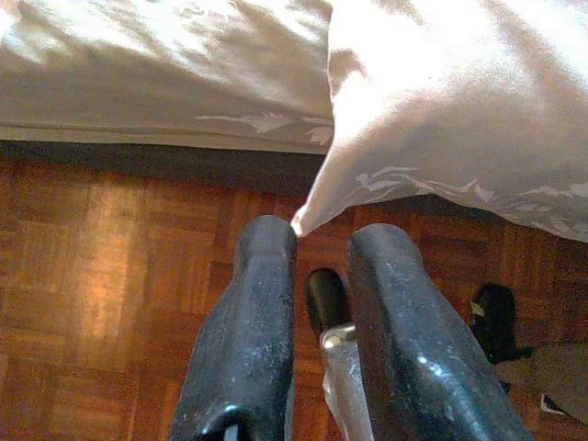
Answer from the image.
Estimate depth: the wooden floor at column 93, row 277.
In camera coordinates, the wooden floor at column 93, row 277 has a depth of 697 mm.
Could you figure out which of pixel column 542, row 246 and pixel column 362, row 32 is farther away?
Between pixel column 542, row 246 and pixel column 362, row 32, the one lying at greater depth is pixel column 542, row 246.
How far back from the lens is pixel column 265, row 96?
Relative to the camera, pixel column 265, row 96 sits at a depth of 297 mm.
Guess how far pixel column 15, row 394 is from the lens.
Pixel column 15, row 394 has a depth from the camera of 701 mm.
